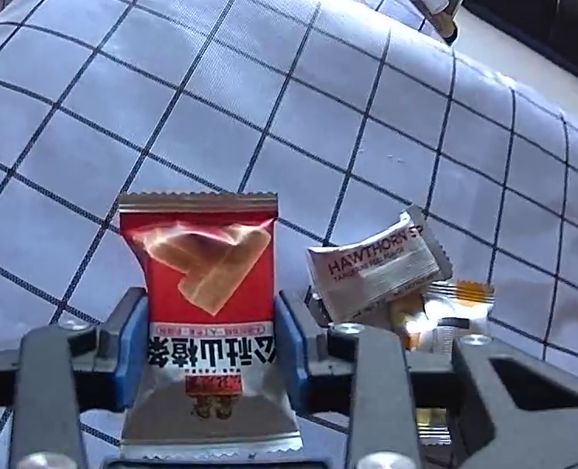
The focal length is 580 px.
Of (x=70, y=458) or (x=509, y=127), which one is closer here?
(x=70, y=458)

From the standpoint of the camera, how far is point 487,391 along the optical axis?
3.22 inches

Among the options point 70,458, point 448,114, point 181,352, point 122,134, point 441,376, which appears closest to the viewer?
point 70,458

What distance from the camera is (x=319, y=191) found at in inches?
9.87

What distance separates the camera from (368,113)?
27.5cm

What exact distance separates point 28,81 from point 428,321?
195mm

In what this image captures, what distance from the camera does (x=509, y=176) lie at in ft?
0.952

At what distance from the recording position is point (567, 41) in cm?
98.3

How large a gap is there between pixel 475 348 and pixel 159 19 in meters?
0.223

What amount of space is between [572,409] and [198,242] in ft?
0.303

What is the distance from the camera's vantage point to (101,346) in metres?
0.101

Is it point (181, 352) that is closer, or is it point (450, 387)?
point (450, 387)

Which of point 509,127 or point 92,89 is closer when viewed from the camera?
point 92,89

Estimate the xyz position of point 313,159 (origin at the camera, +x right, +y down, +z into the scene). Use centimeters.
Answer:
(1.1, -3.3, 25.6)

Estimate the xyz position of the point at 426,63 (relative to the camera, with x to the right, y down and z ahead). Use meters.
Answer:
(0.076, -0.090, 0.298)

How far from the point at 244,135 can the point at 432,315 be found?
111 millimetres

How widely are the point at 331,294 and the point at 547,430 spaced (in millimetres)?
156

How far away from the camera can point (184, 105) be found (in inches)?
9.54

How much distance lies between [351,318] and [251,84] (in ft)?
0.378

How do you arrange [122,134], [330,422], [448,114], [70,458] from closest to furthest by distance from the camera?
1. [70,458]
2. [330,422]
3. [122,134]
4. [448,114]

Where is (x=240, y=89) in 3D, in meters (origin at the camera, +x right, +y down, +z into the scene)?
(-0.022, -0.065, 0.256)

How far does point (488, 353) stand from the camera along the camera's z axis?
0.295 feet

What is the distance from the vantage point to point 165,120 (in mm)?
237
